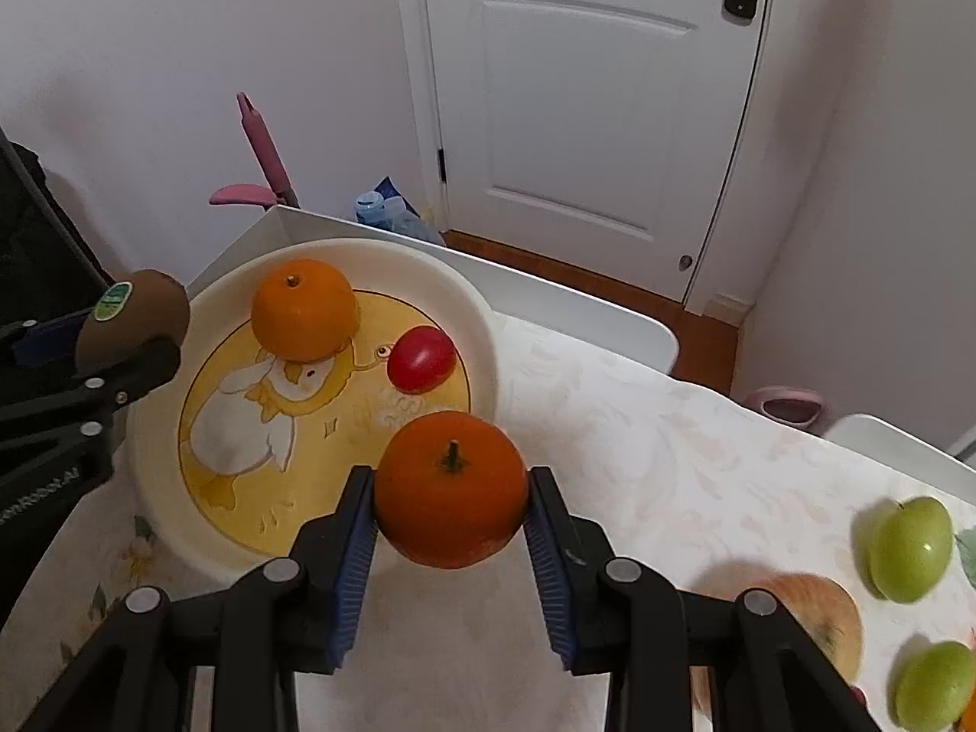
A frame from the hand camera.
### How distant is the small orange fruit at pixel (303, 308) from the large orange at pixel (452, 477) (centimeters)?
About 15 cm.

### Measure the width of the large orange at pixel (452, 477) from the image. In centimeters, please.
About 4 cm.

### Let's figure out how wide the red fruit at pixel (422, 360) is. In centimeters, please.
About 3 cm.

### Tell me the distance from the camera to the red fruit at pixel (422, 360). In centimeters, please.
About 22 cm.

